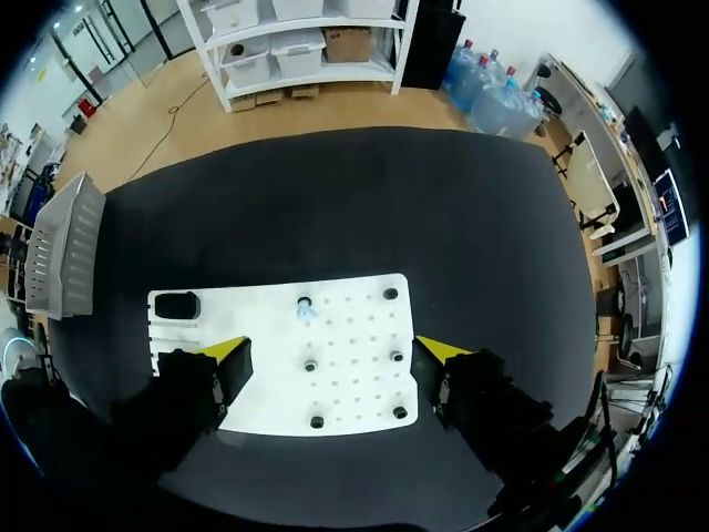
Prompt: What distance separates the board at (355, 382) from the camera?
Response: approx. 198 mm

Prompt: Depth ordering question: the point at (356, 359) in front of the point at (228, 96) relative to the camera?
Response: yes

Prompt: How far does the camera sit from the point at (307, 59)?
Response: approx. 956 mm

